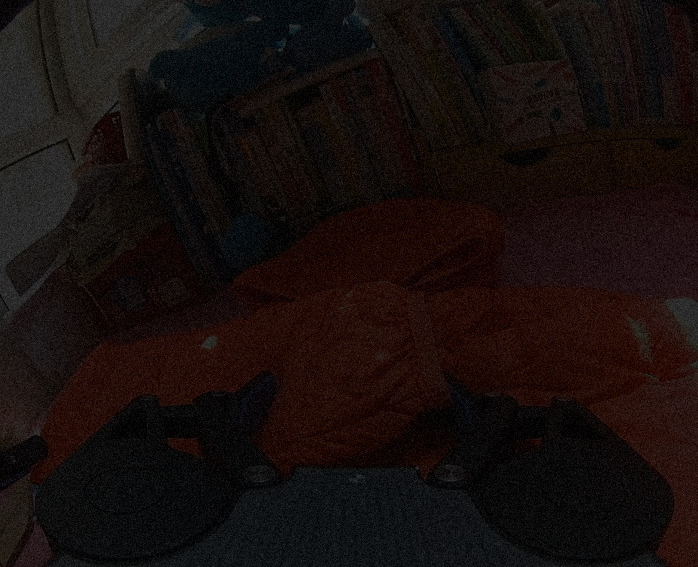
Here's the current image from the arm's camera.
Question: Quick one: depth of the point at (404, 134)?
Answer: 337 millimetres.

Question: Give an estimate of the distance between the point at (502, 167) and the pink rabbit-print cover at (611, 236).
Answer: 148 millimetres.

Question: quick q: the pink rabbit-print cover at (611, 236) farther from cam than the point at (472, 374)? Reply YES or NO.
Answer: YES.

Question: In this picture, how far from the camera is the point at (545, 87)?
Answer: 267 millimetres.

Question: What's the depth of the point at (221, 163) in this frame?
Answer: 387 millimetres.

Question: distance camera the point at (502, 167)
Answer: 330 millimetres.

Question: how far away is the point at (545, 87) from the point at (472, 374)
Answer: 347 millimetres.

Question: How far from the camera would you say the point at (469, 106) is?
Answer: 354 millimetres.

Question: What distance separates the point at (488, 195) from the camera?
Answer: 350 millimetres.

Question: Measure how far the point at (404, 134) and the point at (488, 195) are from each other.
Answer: 121 millimetres.

